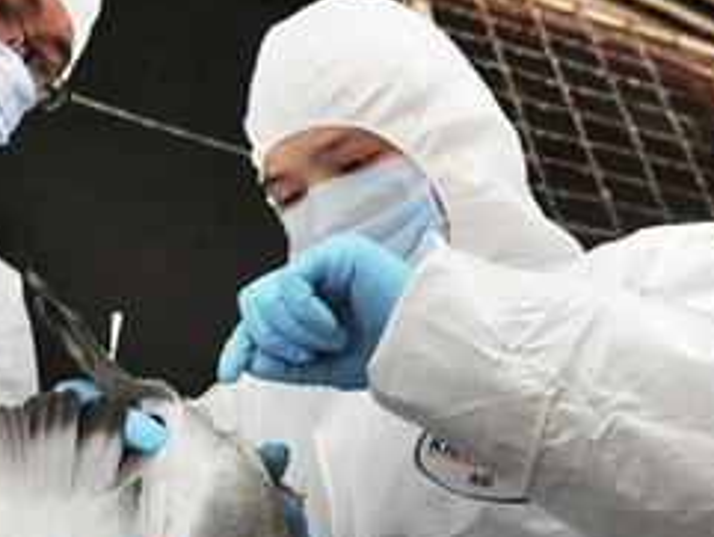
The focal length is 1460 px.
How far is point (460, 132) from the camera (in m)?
1.073
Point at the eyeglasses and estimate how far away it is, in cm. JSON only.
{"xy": [13, 37], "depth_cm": 115.8}
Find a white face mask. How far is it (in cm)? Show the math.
Pixel: (368, 209)
Edge pixels: (279, 218), (436, 203)
Apparent span = √((436 − 279)² + (218 − 203)²) = 158 px
Real span ≈ 11.4 cm
Depth = focal length × real span ÷ apparent span = 1460 × 11.4 ÷ 158 = 105.3 cm
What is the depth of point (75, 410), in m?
0.894
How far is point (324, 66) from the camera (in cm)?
110.1
